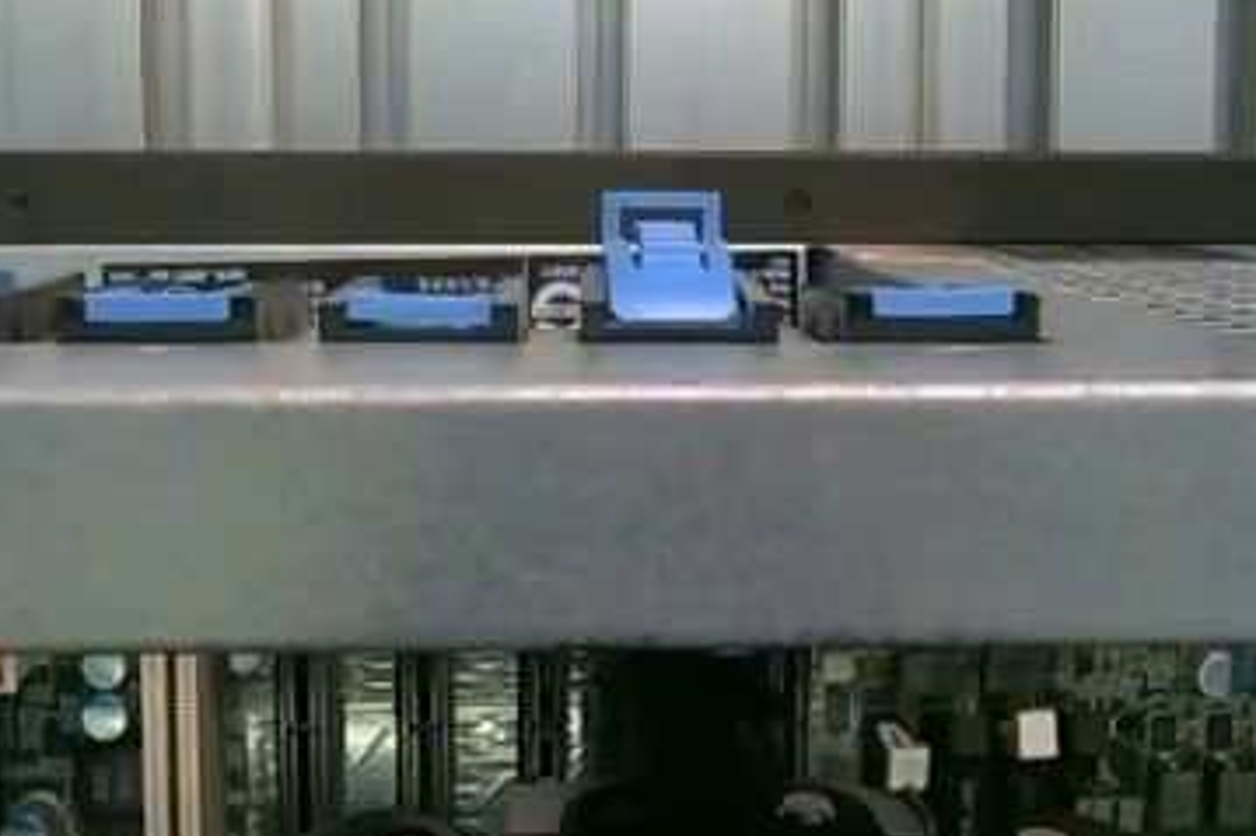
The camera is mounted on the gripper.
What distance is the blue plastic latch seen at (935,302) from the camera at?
10.8 centimeters
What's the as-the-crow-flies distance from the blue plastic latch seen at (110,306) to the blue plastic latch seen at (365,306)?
2.0 centimeters
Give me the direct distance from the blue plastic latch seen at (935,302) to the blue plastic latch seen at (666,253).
2.5 centimeters
